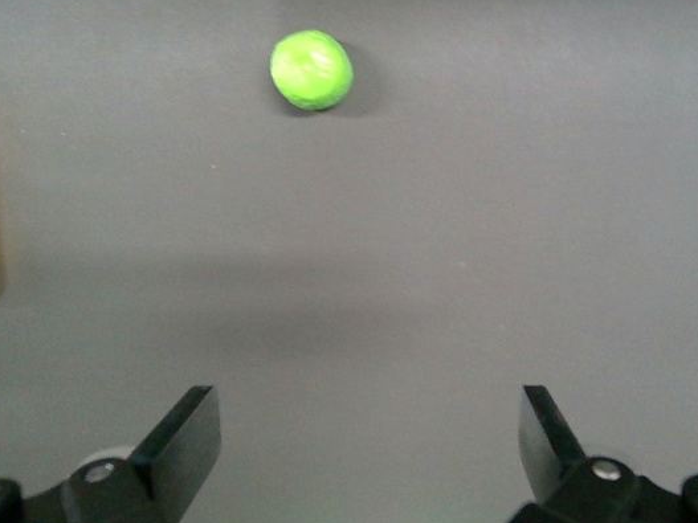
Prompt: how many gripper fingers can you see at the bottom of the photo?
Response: there are two gripper fingers.

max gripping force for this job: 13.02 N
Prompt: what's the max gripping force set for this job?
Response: the max gripping force is 13.02 N.

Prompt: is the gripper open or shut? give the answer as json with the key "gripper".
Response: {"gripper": "open"}

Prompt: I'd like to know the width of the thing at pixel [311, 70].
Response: around 7.4 cm

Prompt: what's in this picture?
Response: a bright green, roundish object sits on a plain grey surface, with the dark fingers of a gripper at the bottom edge.

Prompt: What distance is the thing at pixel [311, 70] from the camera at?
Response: around 46.4 cm

